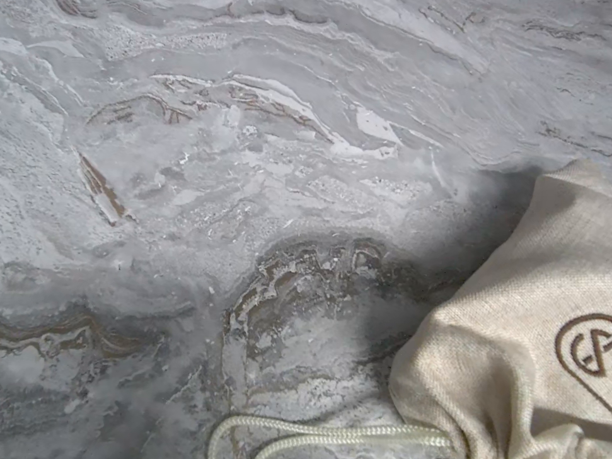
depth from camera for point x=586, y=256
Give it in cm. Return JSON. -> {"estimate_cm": 22.3}
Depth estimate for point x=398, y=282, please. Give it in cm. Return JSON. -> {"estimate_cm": 25.5}
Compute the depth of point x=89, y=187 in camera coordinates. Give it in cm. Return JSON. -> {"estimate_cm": 22.7}
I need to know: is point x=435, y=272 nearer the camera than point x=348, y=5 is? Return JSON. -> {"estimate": true}
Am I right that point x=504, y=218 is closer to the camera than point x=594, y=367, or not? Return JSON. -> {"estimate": false}
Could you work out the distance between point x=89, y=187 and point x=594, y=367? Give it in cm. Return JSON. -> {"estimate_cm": 26.0}
